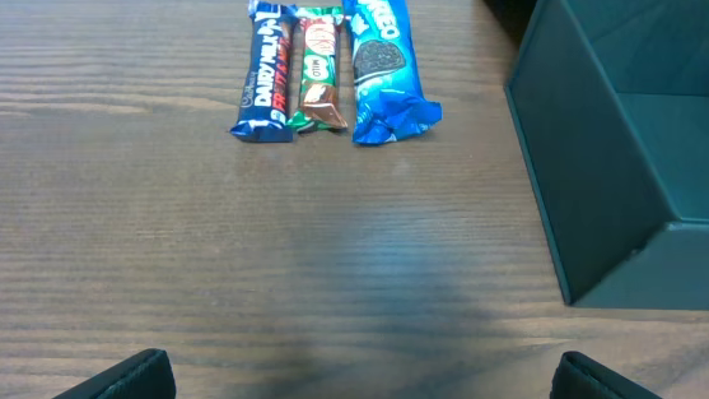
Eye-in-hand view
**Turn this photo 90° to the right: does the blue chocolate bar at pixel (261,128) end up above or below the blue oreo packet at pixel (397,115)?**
Above

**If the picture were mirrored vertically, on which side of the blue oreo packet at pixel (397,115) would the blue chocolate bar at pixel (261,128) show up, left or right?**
Left

